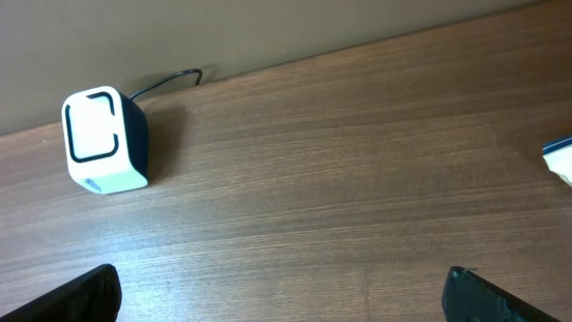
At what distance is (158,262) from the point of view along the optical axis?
41.5 cm

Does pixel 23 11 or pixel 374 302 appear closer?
pixel 374 302

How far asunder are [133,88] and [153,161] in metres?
0.128

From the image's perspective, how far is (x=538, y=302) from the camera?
1.029 ft

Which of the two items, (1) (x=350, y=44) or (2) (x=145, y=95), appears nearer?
(1) (x=350, y=44)

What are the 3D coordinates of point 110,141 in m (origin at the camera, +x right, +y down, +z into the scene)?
(-0.219, -0.025, 0.414)

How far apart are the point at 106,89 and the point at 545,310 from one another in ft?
1.742

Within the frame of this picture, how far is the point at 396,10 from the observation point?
0.427m

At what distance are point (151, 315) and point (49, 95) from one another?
1.207ft

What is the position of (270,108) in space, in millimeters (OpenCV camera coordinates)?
(-21, -72, 458)

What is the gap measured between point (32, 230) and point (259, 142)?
1.170 ft

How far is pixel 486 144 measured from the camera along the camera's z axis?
0.376 metres

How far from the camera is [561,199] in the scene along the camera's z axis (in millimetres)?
340

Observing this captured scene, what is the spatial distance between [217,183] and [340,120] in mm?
178

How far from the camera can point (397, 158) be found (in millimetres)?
393

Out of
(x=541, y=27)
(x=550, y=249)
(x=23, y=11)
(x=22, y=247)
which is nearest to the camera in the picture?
(x=550, y=249)

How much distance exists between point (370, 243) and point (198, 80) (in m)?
0.337

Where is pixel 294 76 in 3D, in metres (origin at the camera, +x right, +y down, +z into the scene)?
(0.012, -0.119, 0.469)

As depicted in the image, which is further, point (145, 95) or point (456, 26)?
point (145, 95)

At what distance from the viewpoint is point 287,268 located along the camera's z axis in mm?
377

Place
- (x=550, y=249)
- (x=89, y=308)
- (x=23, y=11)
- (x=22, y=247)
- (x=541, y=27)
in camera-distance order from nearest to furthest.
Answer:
(x=89, y=308)
(x=550, y=249)
(x=23, y=11)
(x=541, y=27)
(x=22, y=247)

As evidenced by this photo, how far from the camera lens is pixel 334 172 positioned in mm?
405

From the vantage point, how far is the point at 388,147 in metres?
0.401
